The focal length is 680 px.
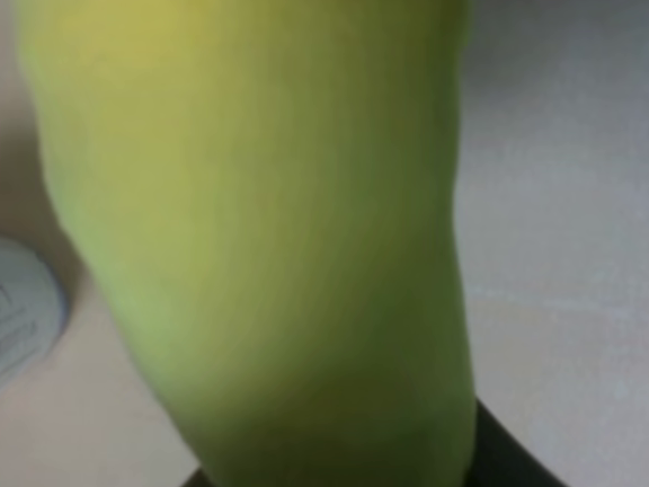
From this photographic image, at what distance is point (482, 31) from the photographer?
301mm

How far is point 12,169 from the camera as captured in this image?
0.294m

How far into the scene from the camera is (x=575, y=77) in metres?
0.306

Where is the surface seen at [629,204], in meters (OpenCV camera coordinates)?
(0.139, -0.018, 0.313)

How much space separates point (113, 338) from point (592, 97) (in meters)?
0.238

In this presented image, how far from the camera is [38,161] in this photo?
294mm

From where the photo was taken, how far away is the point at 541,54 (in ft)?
0.996

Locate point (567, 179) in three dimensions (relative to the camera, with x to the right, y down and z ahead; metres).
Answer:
(0.110, -0.029, 0.310)

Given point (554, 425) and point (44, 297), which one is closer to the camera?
point (44, 297)

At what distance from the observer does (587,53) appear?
1.001 feet

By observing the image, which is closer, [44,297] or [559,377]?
[44,297]

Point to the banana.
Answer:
(267,256)

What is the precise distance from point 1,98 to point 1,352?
0.112 meters

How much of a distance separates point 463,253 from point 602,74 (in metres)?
0.100

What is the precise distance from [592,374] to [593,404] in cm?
1.4

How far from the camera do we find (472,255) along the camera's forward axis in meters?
0.311

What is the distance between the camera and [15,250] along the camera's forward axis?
0.925 feet
